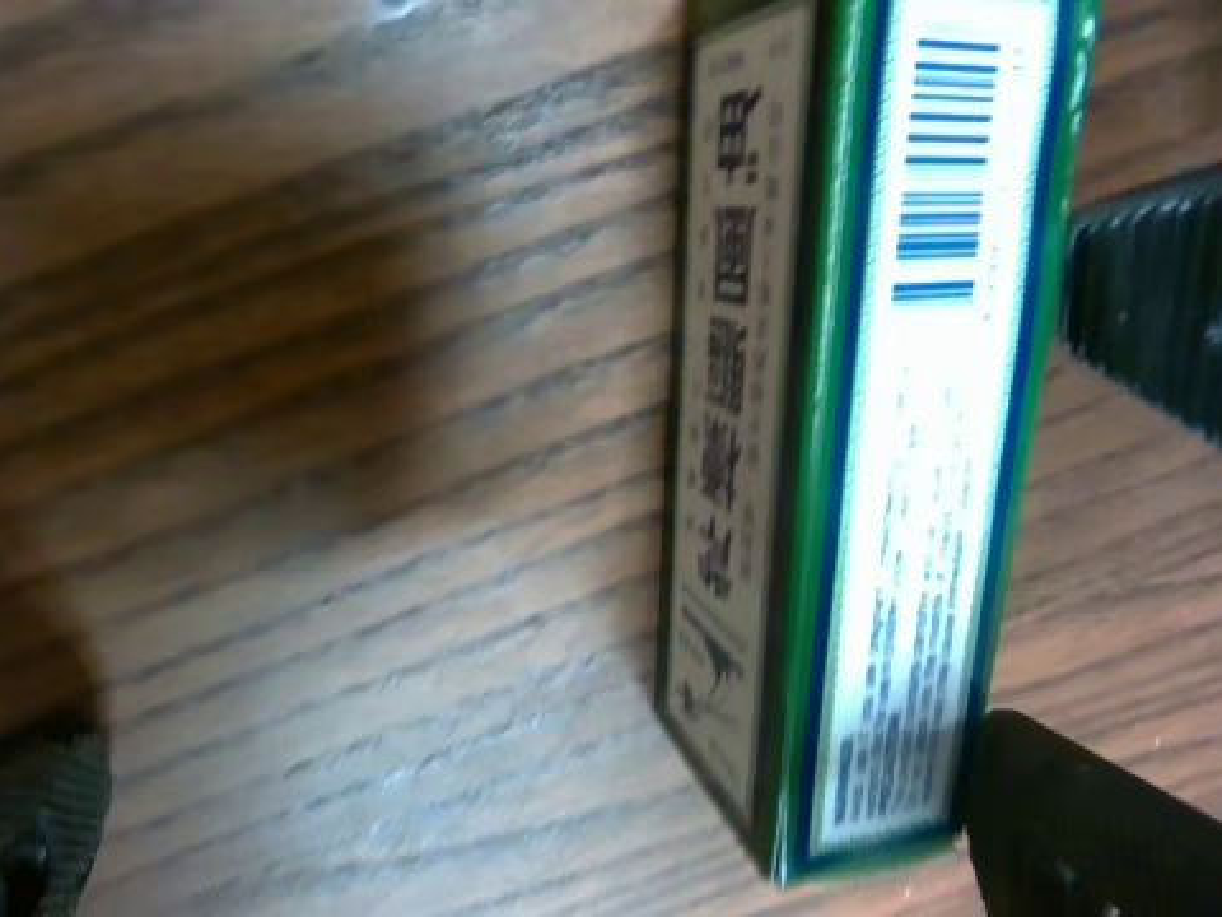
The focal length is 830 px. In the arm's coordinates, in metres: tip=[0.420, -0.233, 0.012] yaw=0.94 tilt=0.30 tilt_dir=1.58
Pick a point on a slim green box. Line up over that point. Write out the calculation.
Slim green box: pixel (884, 110)
Going straight down, the gripper lands at: (490, 680)
Error right in the picture ≈ 0.028 m
Error up in the picture ≈ 0.068 m
Picture right, in the arm's axes = (cos(yaw), sin(yaw)) = (cos(0.94), sin(0.94)) = (0.590, 0.808)
Picture up, in the arm's axes = (-sin(yaw), cos(yaw)) = (-0.808, 0.590)
Move = error right * picture right + error up * picture up = 0.028 * (0.590, 0.808) + 0.068 * (-0.808, 0.590) = (-0.038, 0.063) m
Target = tip + move = (0.420, -0.233) + (-0.038, 0.063) = (0.382, -0.170) m
Distance to move = sqrt((-0.038)^2 + 0.063^2) = 0.074 m
Lined up to begin with (within 0.02 m)? 0.074 >= 0.02, so no
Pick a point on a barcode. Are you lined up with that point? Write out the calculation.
Barcode: pixel (958, 64)
Going straight down, the gripper lands at: (490, 680)
Error right in the picture ≈ 0.034 m
Error up in the picture ≈ 0.072 m
Picture right, in the arm's axes = (cos(yaw), sin(yaw)) = (cos(0.94), sin(0.94)) = (0.590, 0.808)
Picture up, in the arm's axes = (-sin(yaw), cos(yaw)) = (-0.808, 0.590)
Move = error right * picture right + error up * picture up = 0.034 * (0.590, 0.808) + 0.072 * (-0.808, 0.590) = (-0.038, 0.070) m
Target = tip + move = (0.420, -0.233) + (-0.038, 0.070) = (0.382, -0.163) m
Distance to move = sqrt((-0.038)^2 + 0.070^2) = 0.080 m
Lined up (within 0.02 m)? 0.080 >= 0.02, so no
